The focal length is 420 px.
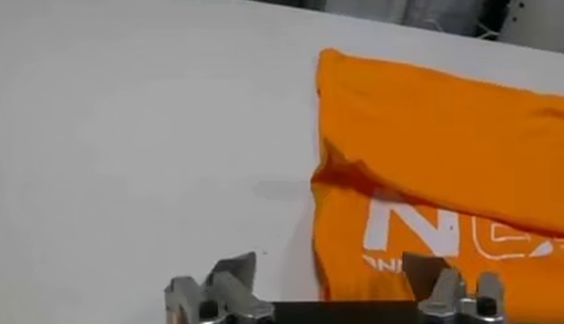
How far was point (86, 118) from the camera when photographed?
1.026 feet

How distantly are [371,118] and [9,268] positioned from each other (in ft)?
0.891

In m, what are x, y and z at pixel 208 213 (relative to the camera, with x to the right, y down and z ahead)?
(-0.044, 0.031, 0.256)

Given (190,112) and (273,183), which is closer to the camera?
(273,183)

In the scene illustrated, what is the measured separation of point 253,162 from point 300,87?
0.123 m

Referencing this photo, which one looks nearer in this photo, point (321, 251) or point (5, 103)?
point (321, 251)

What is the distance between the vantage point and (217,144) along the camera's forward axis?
12.18 inches

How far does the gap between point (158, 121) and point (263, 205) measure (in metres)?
0.113

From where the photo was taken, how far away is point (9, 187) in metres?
0.253

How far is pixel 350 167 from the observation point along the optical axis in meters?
0.296

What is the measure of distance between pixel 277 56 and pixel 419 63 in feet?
0.557

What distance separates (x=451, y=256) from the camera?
0.249 metres

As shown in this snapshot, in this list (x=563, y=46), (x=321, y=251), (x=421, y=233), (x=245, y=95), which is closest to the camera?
(x=321, y=251)

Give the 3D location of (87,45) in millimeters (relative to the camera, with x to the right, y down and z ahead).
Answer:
(-178, -107, 400)

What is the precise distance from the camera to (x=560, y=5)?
186.2 cm

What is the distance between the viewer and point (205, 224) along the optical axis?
0.248 metres

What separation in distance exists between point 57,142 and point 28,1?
25.1cm

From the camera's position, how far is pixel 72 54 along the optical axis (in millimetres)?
383

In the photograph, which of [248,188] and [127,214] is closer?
[127,214]

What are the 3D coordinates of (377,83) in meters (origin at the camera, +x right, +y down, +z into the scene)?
(0.096, -0.078, 0.415)

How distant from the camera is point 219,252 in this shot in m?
0.234

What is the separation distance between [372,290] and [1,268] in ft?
0.604

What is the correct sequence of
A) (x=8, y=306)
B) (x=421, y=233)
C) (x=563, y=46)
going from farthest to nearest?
(x=563, y=46)
(x=421, y=233)
(x=8, y=306)
